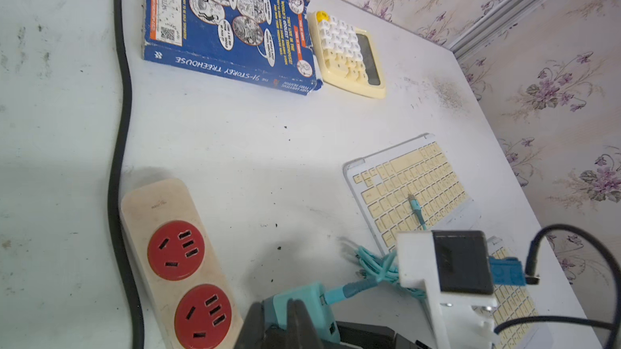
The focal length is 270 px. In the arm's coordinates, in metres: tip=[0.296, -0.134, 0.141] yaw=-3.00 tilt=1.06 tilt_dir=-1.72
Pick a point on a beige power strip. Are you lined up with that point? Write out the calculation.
Beige power strip: at (189, 290)
Where the gripper would land, going straight down: (209, 320)
Error right in the picture: about -0.015 m
Error up in the picture: about 0.016 m
Picture right, in the arm's axes = (cos(yaw), sin(yaw)) = (cos(-3.00), sin(-3.00)) = (-0.990, -0.141)
Picture up, in the arm's axes = (-sin(yaw), cos(yaw)) = (0.141, -0.990)
Move = error right * picture right + error up * picture up = -0.015 * (-0.990, -0.141) + 0.016 * (0.141, -0.990) = (0.017, -0.014) m
Target = tip + move = (0.296, -0.134) + (0.017, -0.014) = (0.313, -0.148) m
Distance to move = sqrt(0.017^2 + (-0.014)^2) = 0.022 m
Lined up (within 0.02 m)? 0.022 >= 0.02, so no
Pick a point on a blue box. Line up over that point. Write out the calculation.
Blue box: at (224, 26)
Where the gripper would land, going straight down: (209, 320)
Error right in the picture: about -0.018 m (measured parallel to the ground, though from here the point appears right of the landing spot)
Error up in the picture: about 0.261 m
Picture right, in the arm's axes = (cos(yaw), sin(yaw)) = (cos(-3.00), sin(-3.00)) = (-0.990, -0.141)
Picture up, in the arm's axes = (-sin(yaw), cos(yaw)) = (0.141, -0.990)
Move = error right * picture right + error up * picture up = -0.018 * (-0.990, -0.141) + 0.261 * (0.141, -0.990) = (0.055, -0.256) m
Target = tip + move = (0.296, -0.134) + (0.055, -0.256) = (0.351, -0.390) m
Distance to move = sqrt(0.055^2 + (-0.256)^2) = 0.262 m
Lined up before moving (within 0.02 m)? 0.262 >= 0.02, so no
